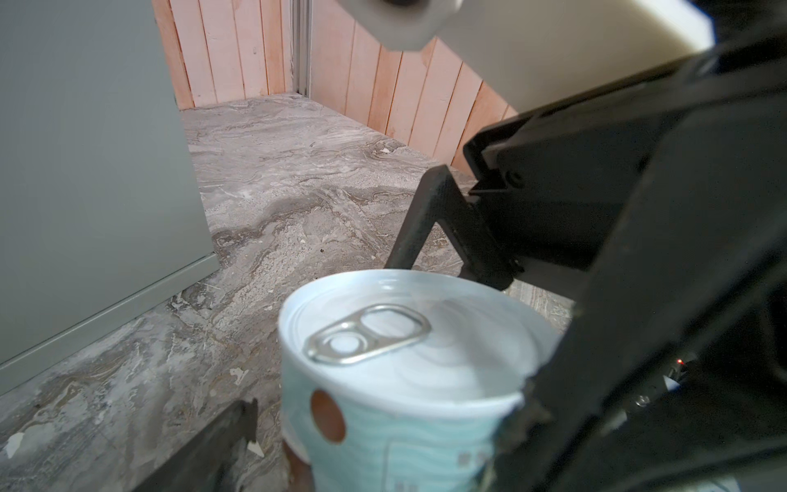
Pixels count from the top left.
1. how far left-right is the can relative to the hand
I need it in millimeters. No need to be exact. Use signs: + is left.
-9
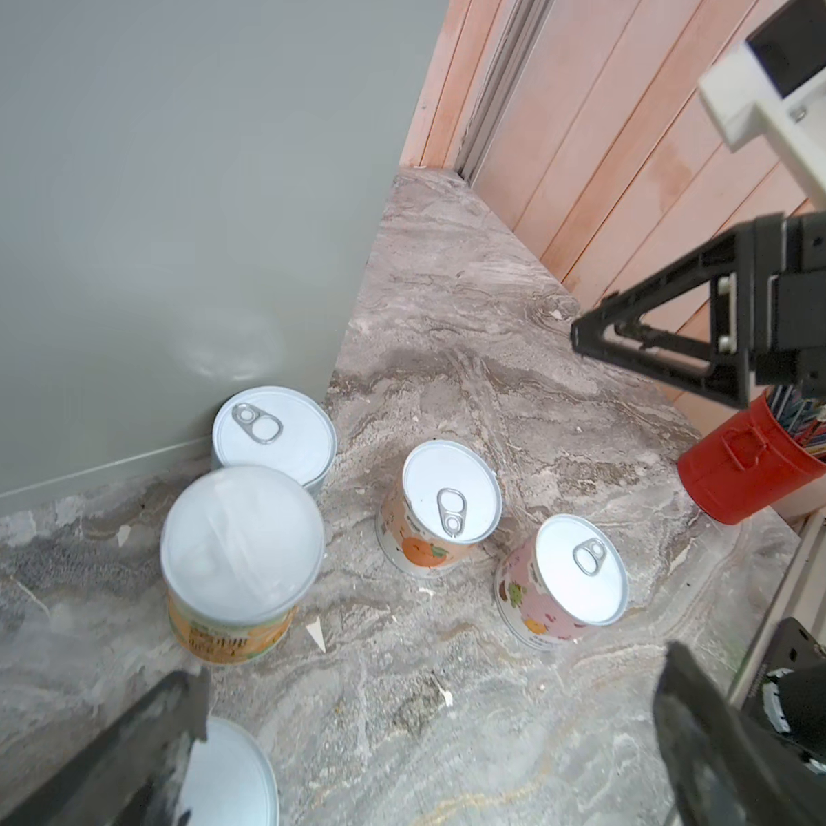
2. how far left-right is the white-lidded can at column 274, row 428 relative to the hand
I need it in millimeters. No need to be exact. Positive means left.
+93
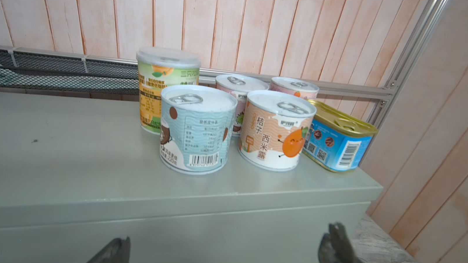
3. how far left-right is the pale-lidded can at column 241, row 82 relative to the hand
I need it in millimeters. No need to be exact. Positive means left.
-33
